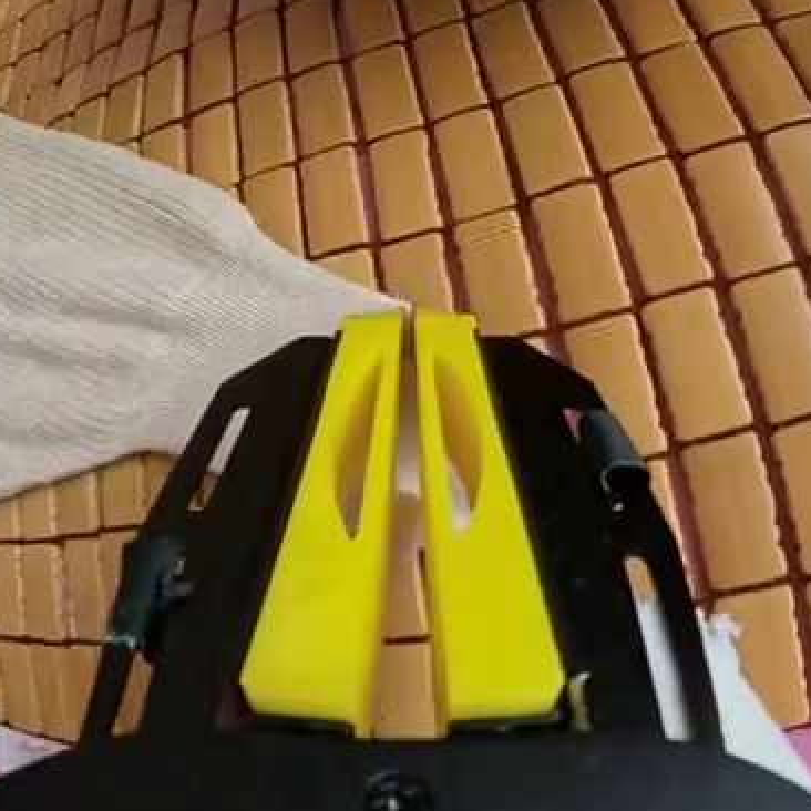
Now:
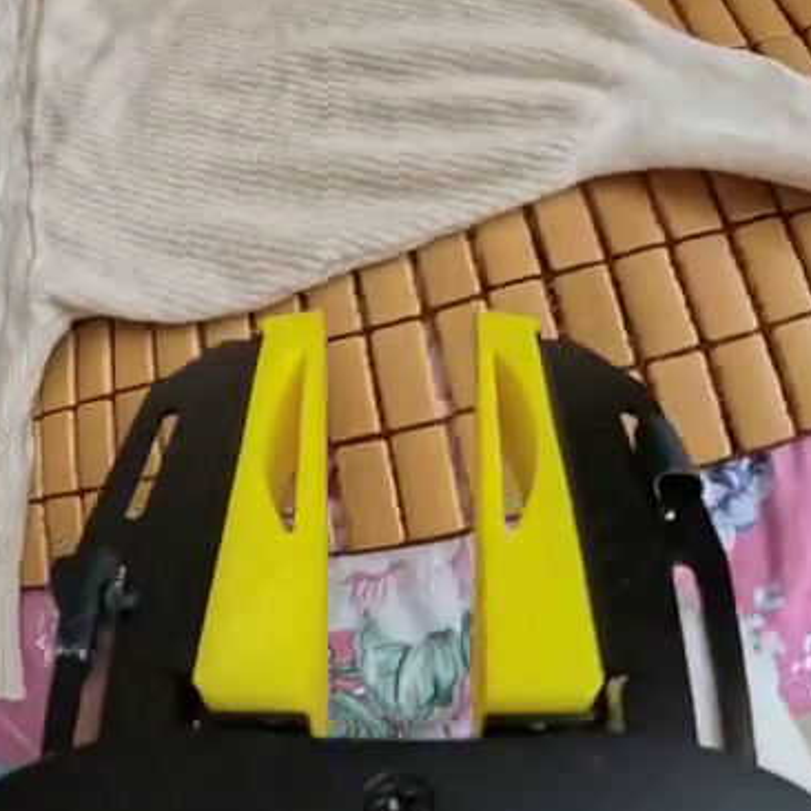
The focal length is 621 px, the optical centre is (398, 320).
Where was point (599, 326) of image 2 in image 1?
hidden
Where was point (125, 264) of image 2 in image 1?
out of view
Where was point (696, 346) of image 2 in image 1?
hidden
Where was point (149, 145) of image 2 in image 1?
out of view
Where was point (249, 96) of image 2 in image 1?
out of view
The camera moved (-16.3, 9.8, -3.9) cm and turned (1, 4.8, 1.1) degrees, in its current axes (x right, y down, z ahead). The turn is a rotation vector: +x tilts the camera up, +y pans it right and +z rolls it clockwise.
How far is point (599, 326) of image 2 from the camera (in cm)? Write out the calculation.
Same point in image 1: hidden, so can't triangulate
Depth ~ 22.7 cm
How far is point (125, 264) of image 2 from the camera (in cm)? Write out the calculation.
Same point in image 1: out of view, so can't triangulate
Depth ~ 28.4 cm
